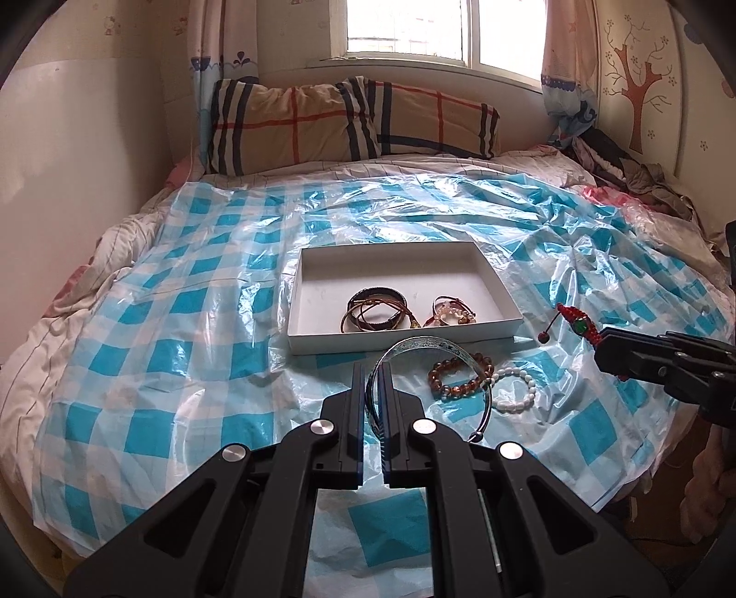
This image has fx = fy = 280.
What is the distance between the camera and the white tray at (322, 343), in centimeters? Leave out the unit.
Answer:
31.3
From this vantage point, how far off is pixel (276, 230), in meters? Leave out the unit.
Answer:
0.597
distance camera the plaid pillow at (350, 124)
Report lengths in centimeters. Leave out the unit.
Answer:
88.6
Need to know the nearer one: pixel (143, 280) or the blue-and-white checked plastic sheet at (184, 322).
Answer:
blue-and-white checked plastic sheet at (184, 322)
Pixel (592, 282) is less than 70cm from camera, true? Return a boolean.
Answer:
True
